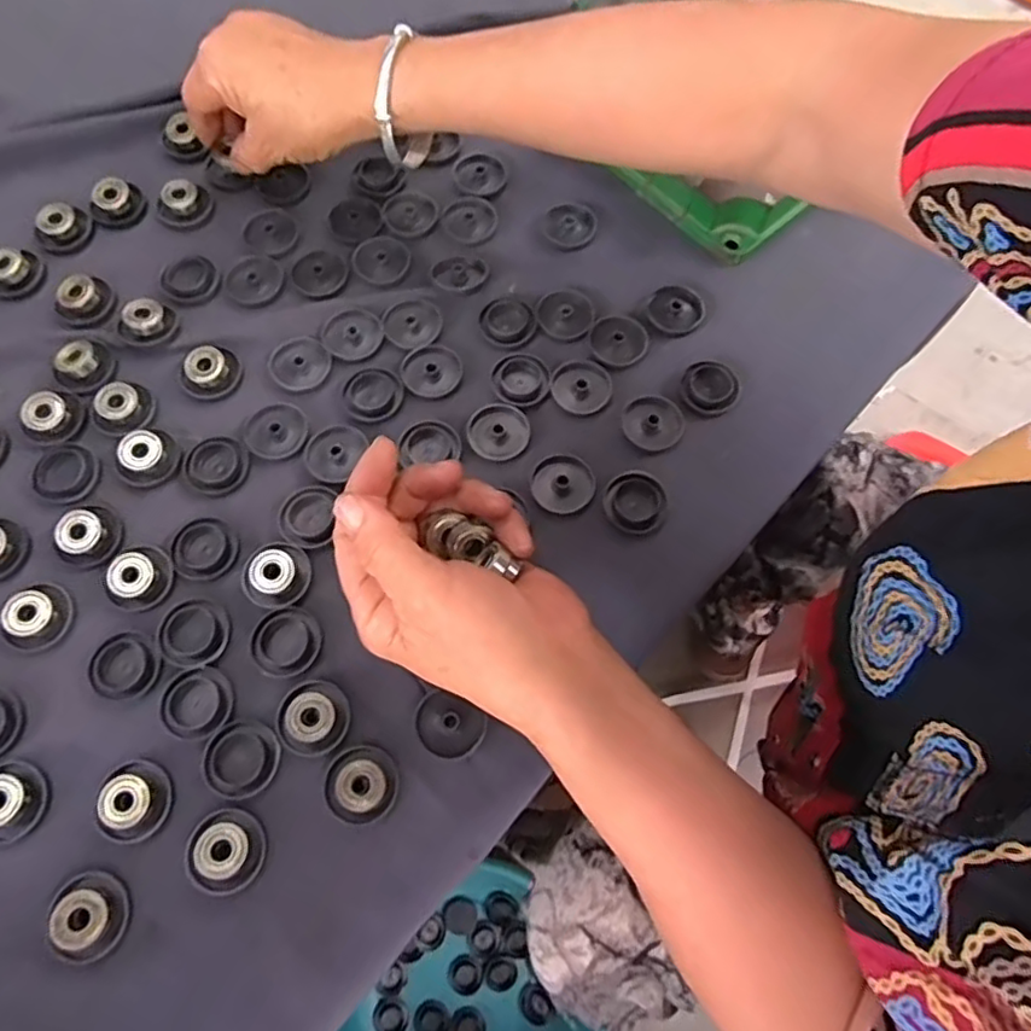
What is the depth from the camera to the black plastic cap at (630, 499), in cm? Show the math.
Opposite edges: (601, 502), (666, 502)
Physical size across the view ≈ 3.4 cm
Size in pixels = 666 - 601 = 65 px
Focal length ≈ 710 px
Distance = focal length · physical size / size in pixels = 710 · 3.4 / 65 = 37.1 cm
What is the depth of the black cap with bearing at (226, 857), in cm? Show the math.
Opposite edges: (226, 809), (226, 894)
Physical size across the view ≈ 3.7 cm
Size in pixels = 894 - 809 = 85 px
Distance = focal length · physical size / size in pixels = 710 · 3.7 / 85 = 30.9 cm
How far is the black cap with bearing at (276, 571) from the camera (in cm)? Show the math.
Opposite edges: (242, 575), (311, 575)
Physical size across the view ≈ 3.4 cm
Size in pixels = 311 - 242 = 69 px
Distance = focal length · physical size / size in pixels = 710 · 3.4 / 69 = 35.0 cm
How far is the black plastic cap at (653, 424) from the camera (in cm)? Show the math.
Opposite edges: (621, 424), (685, 424)
Physical size across the view ≈ 3.5 cm
Size in pixels = 685 - 621 = 64 px
Distance = focal length · physical size / size in pixels = 710 · 3.5 / 64 = 38.8 cm
